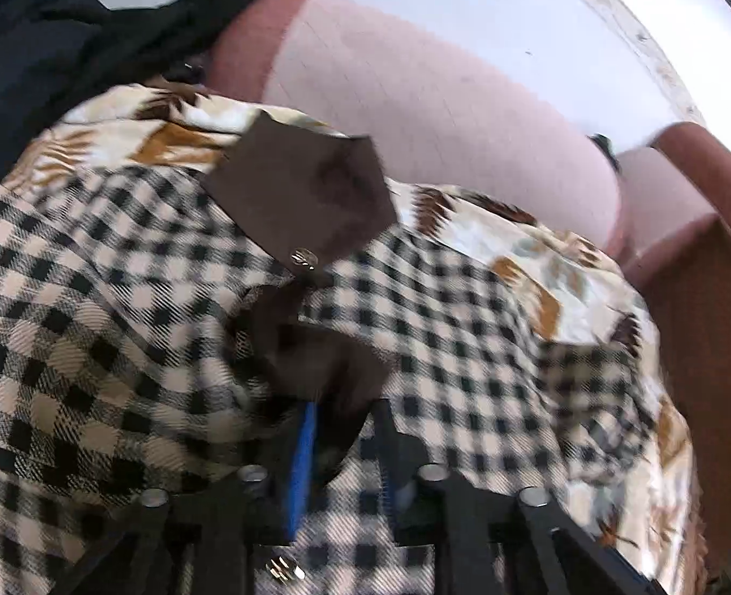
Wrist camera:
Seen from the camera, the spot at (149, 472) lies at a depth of 10 cm.
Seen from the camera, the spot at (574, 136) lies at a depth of 44 cm.
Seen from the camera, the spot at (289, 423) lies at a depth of 10 cm.
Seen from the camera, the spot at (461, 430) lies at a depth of 19 cm.
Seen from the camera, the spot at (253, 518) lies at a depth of 6 cm.
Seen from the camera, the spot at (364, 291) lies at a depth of 23 cm.
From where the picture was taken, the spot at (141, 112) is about 24 cm away.
